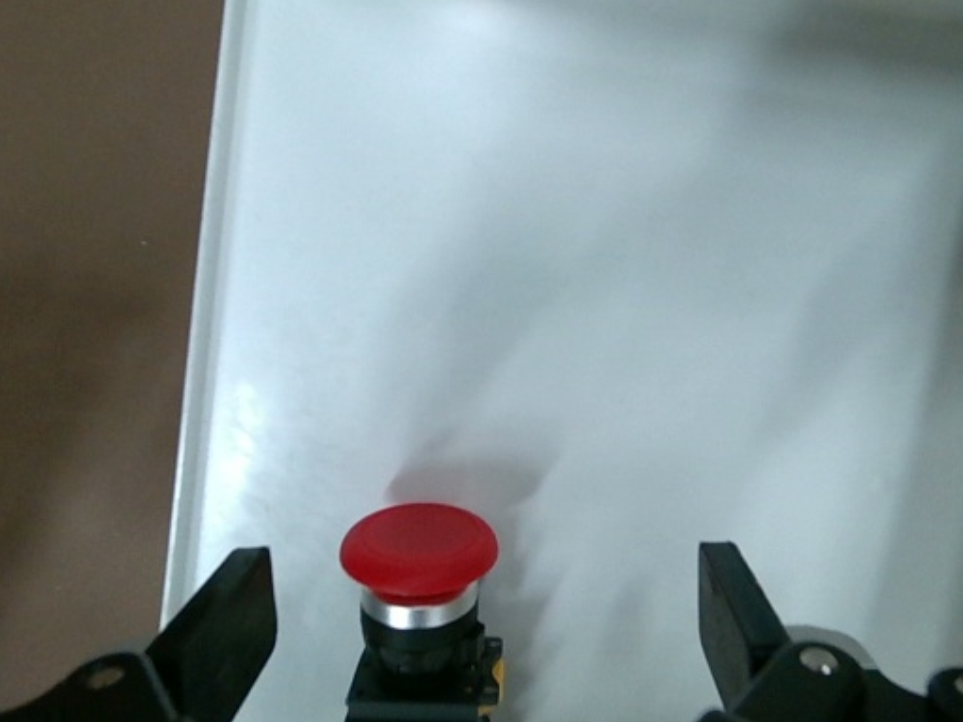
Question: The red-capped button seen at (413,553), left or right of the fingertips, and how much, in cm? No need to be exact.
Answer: left: 2 cm

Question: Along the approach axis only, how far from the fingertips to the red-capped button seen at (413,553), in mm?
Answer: around 24 mm

